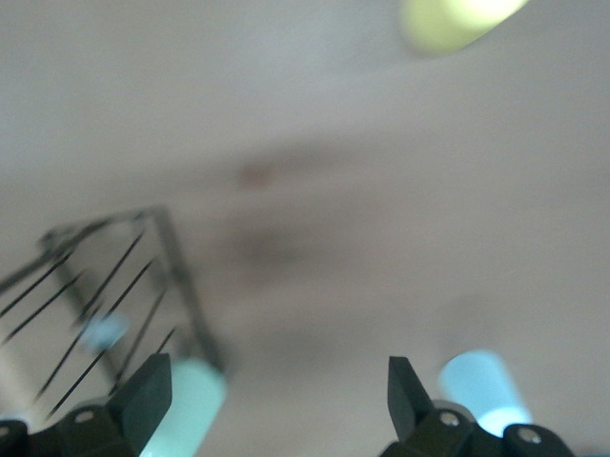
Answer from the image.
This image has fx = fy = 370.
Question: The light blue cup at (481, 386): less than 80 cm from camera? True or false?
Answer: true

Question: Camera-to-yellow cup at (457, 19) range in cm? Reply in plain English.
Answer: The depth of the yellow cup at (457, 19) is 25.9 cm.

Question: So how far away from us is the mint cup at (192, 405) in this picture in cm? Reply in plain English.
Answer: Seen from the camera, the mint cup at (192, 405) lies at a depth of 36.3 cm.

Question: Tell me whether the point at (510, 439) is closer to the camera than the point at (576, 332). True or false?
Answer: true

Question: depth of the point at (481, 286)
(Unit: cm) Reply in plain English.
Answer: In camera coordinates, the point at (481, 286) has a depth of 41.5 cm.

Question: How far into the scene is the point at (23, 326), counting from the camera in cm? Reply in plain English.
Answer: Looking through the camera, the point at (23, 326) is about 42.3 cm away.

Question: Distance from the yellow cup at (457, 19) to the light blue cup at (481, 386) in cm? Reply in plain English.
Answer: The distance separating the light blue cup at (481, 386) and the yellow cup at (457, 19) is roughly 36.7 cm.

